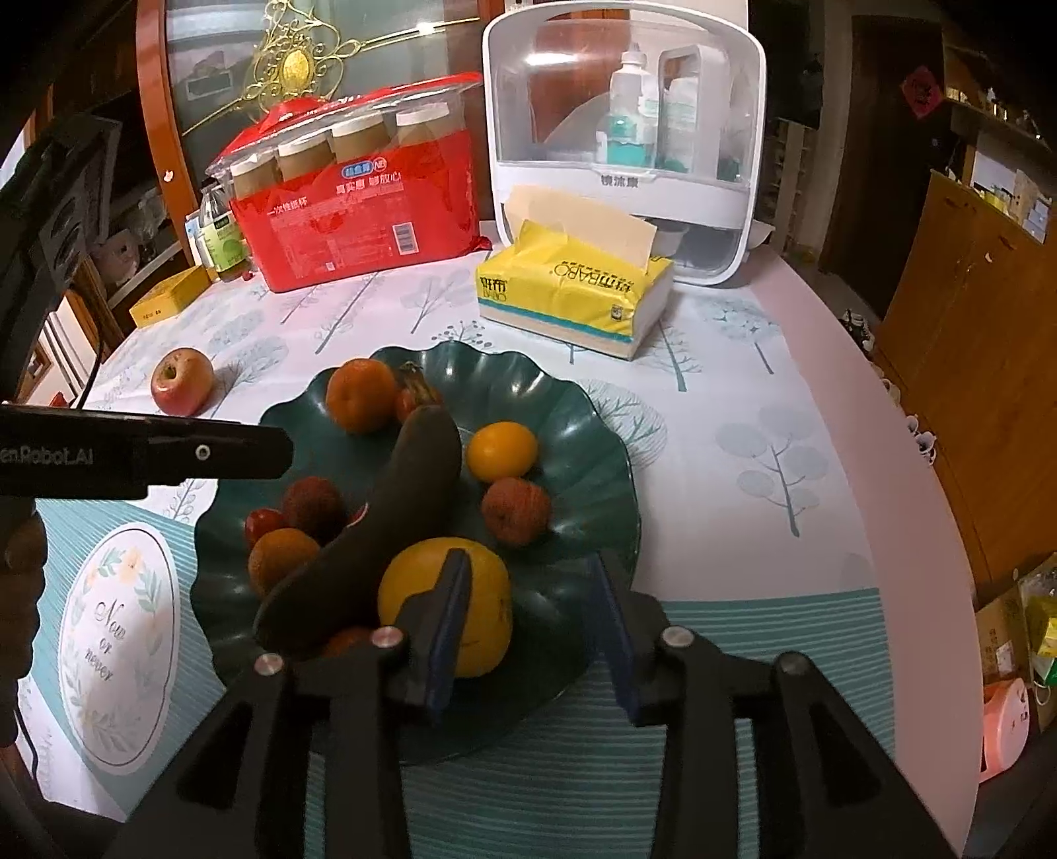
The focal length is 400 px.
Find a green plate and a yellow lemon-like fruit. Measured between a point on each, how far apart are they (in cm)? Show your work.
Green plate: at (585, 466), depth ≈ 19.9 cm
Yellow lemon-like fruit: at (504, 448), depth ≈ 19.3 cm
Difference in the image plane ≈ 4.1 cm
Depth difference = 19.9 - 19.3 = 0.6 cm
Straight-line distance = √(difference in the image plane² + depth difference²) = √(4.1² + 0.6²) = 4.1 cm
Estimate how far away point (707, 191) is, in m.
0.266
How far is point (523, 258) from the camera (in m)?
0.274
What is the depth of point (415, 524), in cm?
16.5
